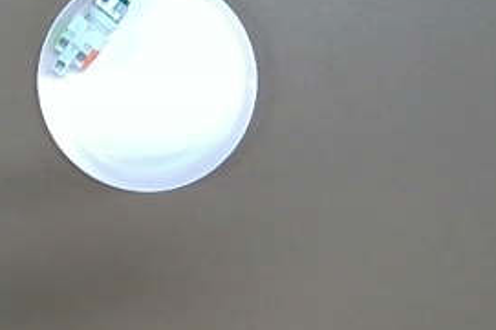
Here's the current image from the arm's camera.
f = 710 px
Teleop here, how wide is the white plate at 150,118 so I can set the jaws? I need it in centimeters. 18.4cm.
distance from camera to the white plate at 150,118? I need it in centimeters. 61.3cm.
